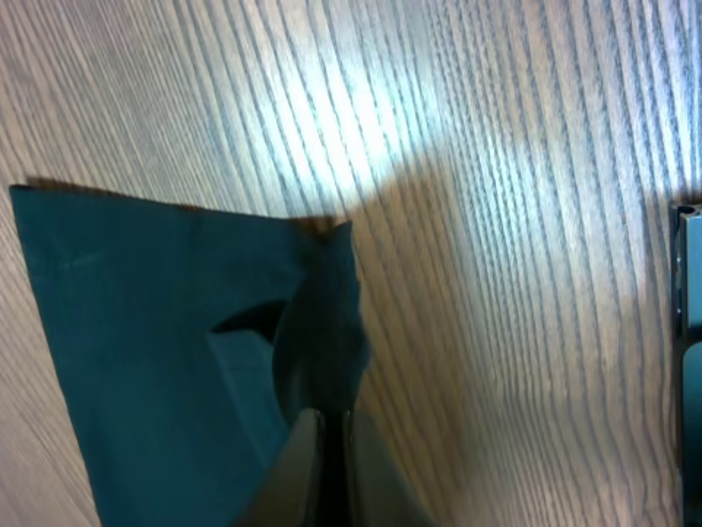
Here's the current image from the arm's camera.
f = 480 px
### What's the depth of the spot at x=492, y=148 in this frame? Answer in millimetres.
217 millimeters

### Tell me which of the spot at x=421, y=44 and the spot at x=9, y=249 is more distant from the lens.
the spot at x=9, y=249

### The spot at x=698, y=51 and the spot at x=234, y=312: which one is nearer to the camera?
the spot at x=698, y=51

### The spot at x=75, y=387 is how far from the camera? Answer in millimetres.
363 millimeters

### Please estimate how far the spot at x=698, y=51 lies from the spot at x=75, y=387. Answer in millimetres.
430 millimeters

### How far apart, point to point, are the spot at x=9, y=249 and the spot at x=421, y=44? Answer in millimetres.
305 millimeters

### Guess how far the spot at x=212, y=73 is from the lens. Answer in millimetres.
233 millimeters

